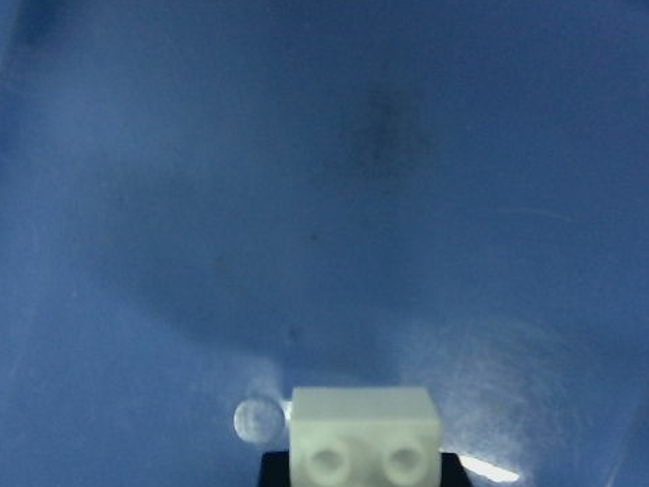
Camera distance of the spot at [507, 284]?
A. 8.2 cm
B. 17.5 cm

B

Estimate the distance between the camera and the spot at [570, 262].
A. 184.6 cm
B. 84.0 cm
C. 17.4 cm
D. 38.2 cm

C

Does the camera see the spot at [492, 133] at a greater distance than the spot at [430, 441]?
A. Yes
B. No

A

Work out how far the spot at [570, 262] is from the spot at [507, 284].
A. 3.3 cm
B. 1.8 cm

B

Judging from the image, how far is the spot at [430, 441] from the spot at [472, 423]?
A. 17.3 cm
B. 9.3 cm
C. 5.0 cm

C

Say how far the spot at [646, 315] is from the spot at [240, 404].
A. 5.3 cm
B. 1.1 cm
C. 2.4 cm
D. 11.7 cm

D

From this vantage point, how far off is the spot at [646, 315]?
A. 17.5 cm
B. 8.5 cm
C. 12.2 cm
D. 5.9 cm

A

